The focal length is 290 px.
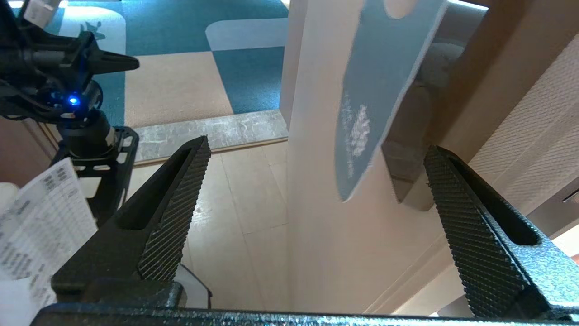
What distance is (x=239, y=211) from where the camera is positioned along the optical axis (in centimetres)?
118.3

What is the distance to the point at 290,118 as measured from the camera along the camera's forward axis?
140.3 centimetres

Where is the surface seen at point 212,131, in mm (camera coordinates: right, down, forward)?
(-381, -160, 1452)

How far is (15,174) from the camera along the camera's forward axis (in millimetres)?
1040

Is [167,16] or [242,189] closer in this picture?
[242,189]

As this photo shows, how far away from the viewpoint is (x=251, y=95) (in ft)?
5.585

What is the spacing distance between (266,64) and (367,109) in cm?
192.3

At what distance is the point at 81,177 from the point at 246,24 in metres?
2.115

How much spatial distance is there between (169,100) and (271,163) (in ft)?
2.330

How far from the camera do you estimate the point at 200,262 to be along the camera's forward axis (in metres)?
1.031

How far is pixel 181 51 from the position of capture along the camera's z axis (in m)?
1.964

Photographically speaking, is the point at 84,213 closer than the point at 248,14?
Yes

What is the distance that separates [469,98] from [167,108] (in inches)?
63.47

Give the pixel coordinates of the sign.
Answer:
(384,90)

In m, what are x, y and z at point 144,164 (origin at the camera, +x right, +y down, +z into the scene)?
(-0.633, -0.001, 1.277)

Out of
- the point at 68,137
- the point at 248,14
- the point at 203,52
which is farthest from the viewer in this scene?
the point at 248,14

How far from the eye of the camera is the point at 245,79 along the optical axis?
1.815 m

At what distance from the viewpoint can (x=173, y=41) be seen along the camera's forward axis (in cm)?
203.6
